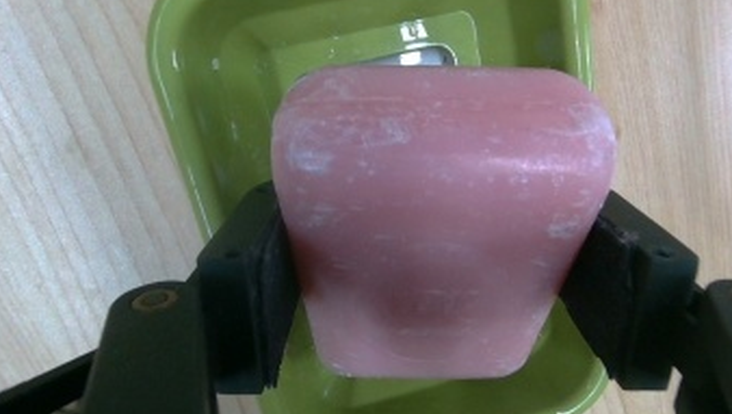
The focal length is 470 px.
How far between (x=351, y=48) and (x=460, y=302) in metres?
0.071

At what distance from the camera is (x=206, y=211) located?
102mm

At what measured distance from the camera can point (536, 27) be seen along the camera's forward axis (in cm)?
10.8

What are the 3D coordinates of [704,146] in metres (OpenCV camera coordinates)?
(0.113, -0.020, 0.148)

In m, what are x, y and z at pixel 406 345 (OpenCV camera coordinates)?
(0.008, 0.027, 0.093)

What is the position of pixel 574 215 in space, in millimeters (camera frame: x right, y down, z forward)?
(31, 1, 68)

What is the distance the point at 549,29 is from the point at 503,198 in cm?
6.0

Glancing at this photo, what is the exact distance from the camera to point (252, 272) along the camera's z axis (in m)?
0.067

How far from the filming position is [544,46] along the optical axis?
0.107 meters

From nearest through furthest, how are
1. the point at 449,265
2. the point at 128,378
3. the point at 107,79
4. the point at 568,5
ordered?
the point at 128,378, the point at 449,265, the point at 568,5, the point at 107,79

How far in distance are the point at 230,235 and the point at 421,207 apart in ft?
0.095

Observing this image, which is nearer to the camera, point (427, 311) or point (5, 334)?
point (427, 311)

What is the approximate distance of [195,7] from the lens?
93 mm

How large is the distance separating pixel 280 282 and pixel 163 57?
0.052 meters

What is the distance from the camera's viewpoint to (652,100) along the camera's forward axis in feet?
0.467

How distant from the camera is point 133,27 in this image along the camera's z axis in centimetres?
12.6

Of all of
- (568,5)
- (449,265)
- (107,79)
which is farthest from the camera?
(107,79)

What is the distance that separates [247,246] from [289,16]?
0.213ft

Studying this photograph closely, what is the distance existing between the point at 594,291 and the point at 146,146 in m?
0.118

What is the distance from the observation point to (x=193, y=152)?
99mm

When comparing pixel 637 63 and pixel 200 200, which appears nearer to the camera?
pixel 200 200

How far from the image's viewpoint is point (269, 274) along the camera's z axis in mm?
71

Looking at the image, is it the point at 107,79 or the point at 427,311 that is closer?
the point at 427,311
